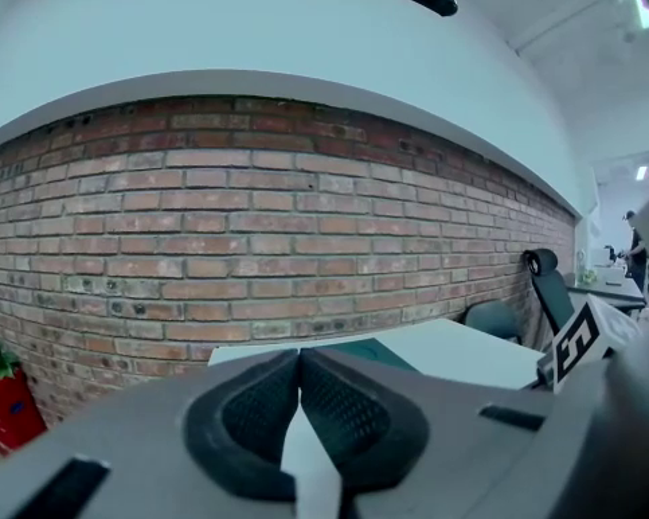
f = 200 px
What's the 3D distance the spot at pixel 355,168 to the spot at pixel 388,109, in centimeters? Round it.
21 centimeters

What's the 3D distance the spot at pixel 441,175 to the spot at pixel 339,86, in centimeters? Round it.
50 centimeters

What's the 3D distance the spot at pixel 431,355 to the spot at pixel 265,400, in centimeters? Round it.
52 centimeters

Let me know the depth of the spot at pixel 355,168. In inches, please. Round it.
23 inches

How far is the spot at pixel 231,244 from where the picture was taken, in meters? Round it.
0.47 meters

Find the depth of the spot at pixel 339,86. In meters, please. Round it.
0.41 meters

